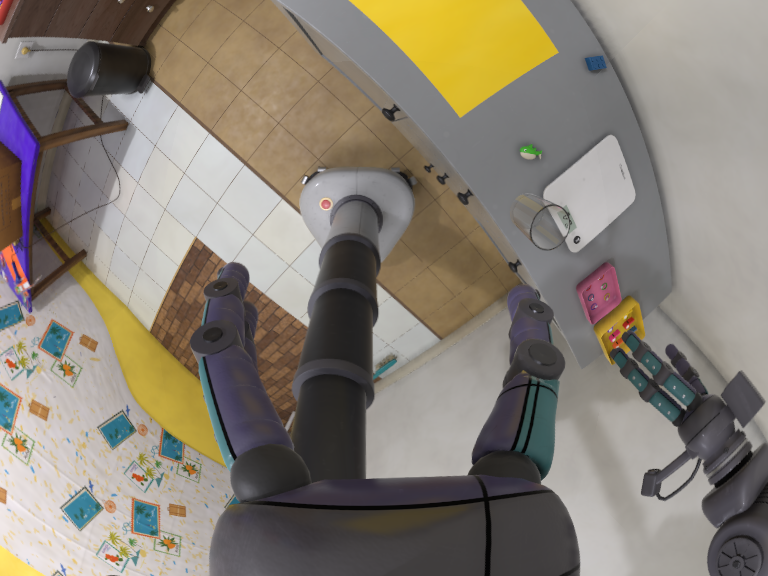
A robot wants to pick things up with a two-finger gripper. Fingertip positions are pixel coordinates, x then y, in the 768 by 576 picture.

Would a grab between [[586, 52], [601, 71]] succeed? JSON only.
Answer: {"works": true}

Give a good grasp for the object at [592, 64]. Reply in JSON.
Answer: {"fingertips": [[590, 51], [597, 74]]}

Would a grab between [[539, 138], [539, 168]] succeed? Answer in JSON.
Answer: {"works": true}

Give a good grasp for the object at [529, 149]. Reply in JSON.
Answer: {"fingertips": [[523, 137], [528, 168]]}

